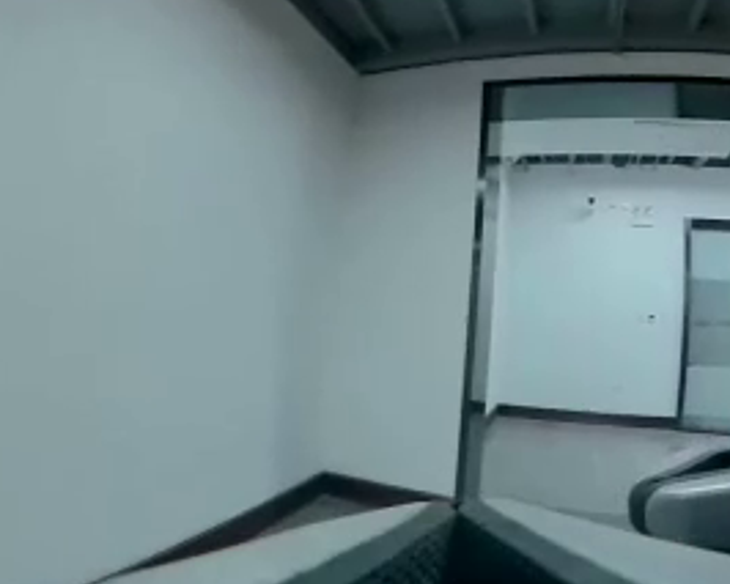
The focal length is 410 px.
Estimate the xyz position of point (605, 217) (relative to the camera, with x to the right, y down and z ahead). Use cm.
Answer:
(294.1, -95.9, 452.8)

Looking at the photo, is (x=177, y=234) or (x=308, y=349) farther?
(x=308, y=349)

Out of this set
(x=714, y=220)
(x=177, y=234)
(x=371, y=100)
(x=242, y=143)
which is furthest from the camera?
(x=714, y=220)

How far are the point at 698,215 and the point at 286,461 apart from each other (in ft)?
16.467

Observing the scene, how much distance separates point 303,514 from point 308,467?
289mm

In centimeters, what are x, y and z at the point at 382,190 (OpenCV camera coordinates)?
(10.1, -63.8, 257.4)

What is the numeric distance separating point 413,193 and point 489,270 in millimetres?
662

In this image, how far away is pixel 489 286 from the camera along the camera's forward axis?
7.937 feet

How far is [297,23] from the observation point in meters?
2.169

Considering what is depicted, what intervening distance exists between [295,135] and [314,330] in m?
1.115

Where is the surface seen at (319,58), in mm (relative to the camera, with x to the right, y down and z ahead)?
(-313, -1406, 2372)

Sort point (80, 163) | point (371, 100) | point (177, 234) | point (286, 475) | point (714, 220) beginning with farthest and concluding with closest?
point (714, 220) → point (371, 100) → point (286, 475) → point (177, 234) → point (80, 163)

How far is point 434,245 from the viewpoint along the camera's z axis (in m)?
2.366

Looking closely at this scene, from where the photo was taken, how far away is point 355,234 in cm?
262.4

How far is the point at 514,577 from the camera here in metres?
0.075

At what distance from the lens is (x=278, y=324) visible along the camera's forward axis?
2230 mm

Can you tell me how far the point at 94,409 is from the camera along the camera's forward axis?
1363mm

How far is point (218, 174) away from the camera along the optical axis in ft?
6.007

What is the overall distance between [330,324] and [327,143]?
3.684 feet

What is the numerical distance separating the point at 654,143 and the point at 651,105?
87.9 centimetres

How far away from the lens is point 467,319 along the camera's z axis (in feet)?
7.303

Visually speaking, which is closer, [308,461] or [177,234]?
[177,234]

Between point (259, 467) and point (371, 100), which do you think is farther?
point (371, 100)
